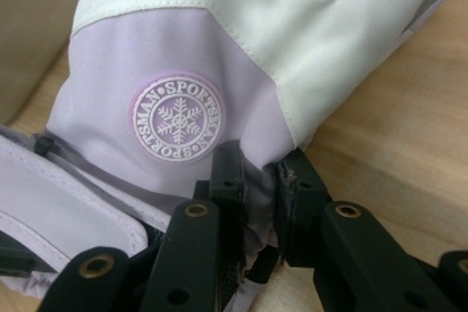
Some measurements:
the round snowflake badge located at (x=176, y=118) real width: 26 millimetres
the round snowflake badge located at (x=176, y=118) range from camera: 83 millimetres
